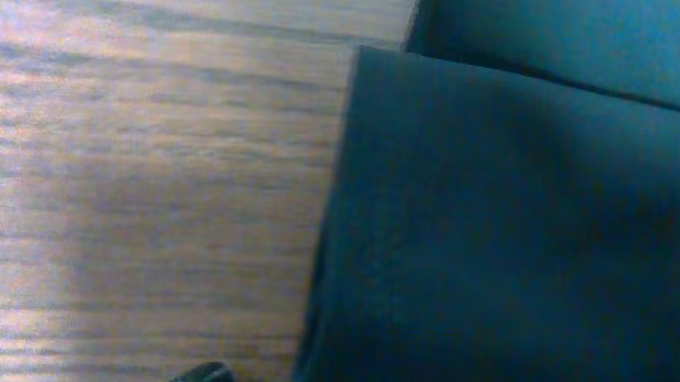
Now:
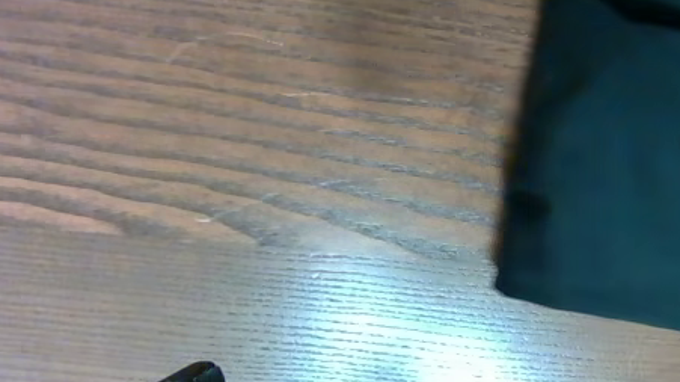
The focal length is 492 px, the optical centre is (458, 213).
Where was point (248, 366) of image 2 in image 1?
out of view
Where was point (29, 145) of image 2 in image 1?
out of view
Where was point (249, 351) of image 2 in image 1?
out of view
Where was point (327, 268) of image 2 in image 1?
out of view
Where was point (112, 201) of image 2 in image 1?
out of view
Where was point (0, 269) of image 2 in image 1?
out of view
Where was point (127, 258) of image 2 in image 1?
out of view
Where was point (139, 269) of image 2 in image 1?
out of view
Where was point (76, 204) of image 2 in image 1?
out of view
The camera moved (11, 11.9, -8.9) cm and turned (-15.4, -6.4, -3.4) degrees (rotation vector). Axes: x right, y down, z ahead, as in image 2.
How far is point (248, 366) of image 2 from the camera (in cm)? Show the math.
Match in image 1: out of view, so can't triangulate
Estimated depth ≈ 23.8 cm
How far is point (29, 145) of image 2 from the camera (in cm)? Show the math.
Match in image 1: out of view, so can't triangulate
Estimated depth ≈ 21.4 cm
